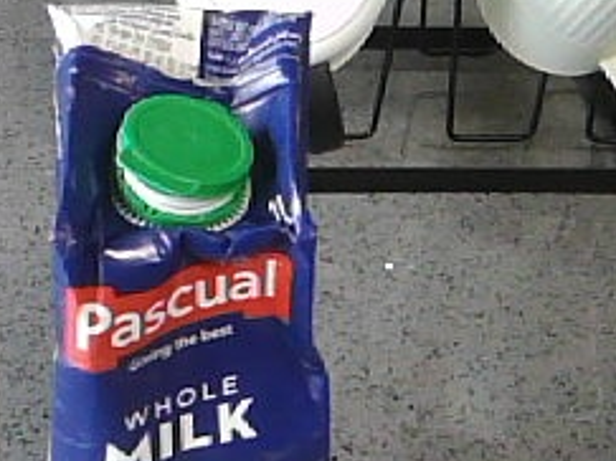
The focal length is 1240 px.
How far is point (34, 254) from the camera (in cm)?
51.6
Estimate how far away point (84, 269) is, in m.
0.261
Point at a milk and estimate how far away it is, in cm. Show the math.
Position in the image: (188, 373)
Opposite edges: (56, 356), (319, 359)
Span in pixels = √((319 − 56)² + (359 − 356)²) = 263 px
Actual span ≈ 6.0 cm
Depth = focal length × actual span / span in pixels = 1240 × 6.0 / 263 = 28.3 cm
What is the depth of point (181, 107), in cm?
28.2
